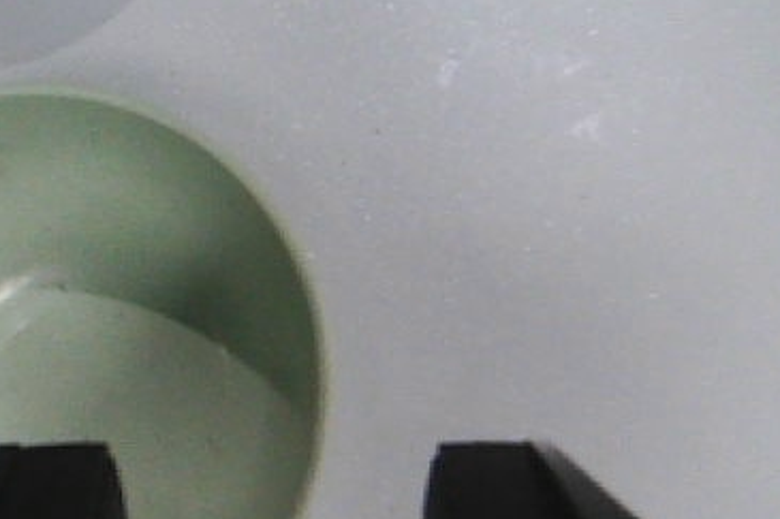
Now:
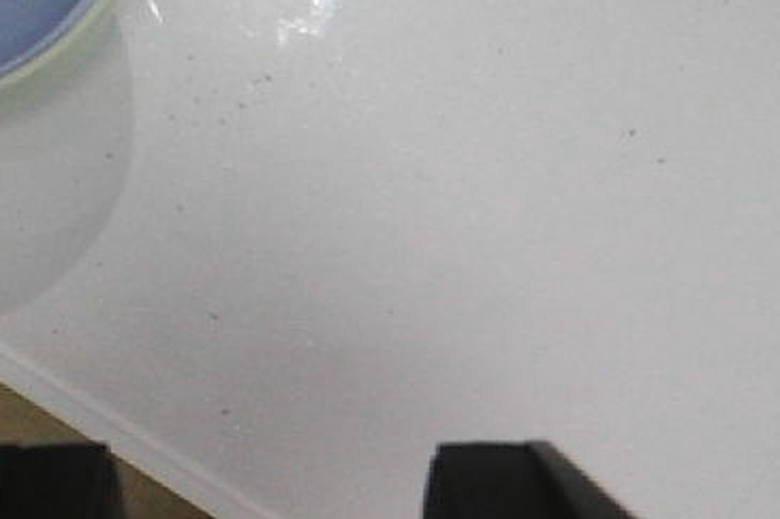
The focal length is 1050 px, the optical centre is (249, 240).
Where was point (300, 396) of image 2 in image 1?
out of view
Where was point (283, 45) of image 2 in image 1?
hidden
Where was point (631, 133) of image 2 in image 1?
out of view
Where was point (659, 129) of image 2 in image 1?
out of view
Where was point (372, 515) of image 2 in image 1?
out of view
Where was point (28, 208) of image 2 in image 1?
out of view
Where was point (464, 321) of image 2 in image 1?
out of view
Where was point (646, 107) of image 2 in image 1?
out of view
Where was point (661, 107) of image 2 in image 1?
out of view
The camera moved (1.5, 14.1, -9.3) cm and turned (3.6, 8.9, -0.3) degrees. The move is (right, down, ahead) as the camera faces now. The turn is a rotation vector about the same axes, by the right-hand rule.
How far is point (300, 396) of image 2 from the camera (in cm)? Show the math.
In image 1: out of view, so can't triangulate
Depth by eye: about 31.3 cm
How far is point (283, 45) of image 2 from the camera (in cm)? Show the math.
In image 1: hidden, so can't triangulate
Depth by eye: about 34.5 cm
